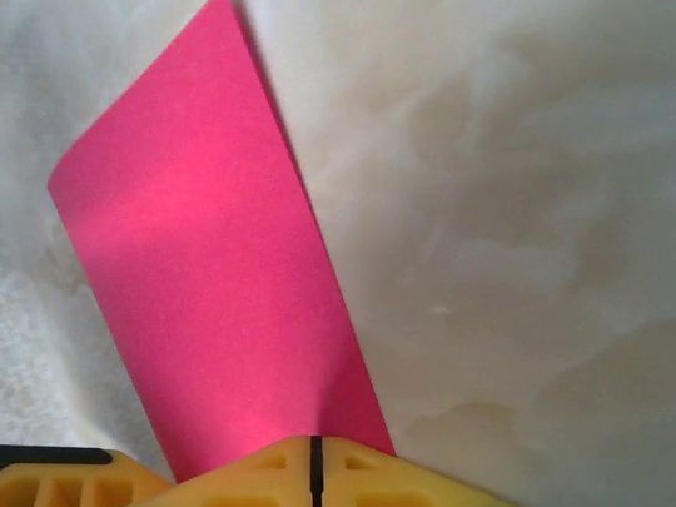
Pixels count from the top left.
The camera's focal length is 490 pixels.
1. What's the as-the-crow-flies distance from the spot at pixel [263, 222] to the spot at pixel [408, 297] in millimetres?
About 31 millimeters
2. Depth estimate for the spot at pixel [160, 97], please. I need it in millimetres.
About 99 millimeters
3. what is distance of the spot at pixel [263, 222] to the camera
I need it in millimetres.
About 87 millimeters
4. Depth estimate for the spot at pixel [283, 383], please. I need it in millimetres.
About 96 millimeters
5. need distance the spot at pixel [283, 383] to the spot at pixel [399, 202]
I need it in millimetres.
About 48 millimeters
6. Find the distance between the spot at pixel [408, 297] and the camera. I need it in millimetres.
About 69 millimeters
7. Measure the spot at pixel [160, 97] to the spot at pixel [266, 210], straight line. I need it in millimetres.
About 36 millimeters
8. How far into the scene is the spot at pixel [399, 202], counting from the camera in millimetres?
About 66 millimeters
